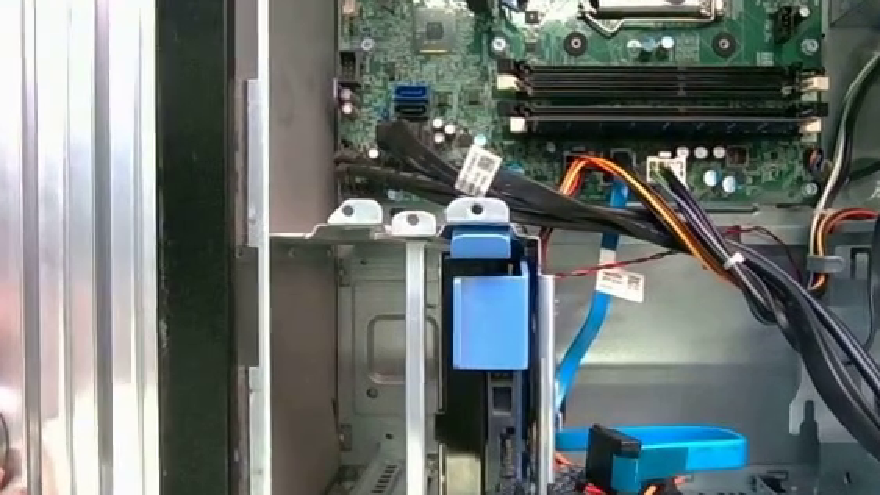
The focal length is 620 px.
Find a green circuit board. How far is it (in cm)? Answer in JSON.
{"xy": [408, 24], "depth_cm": 31.2}
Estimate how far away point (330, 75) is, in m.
0.303
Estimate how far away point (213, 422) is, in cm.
15.9
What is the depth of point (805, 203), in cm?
31.4
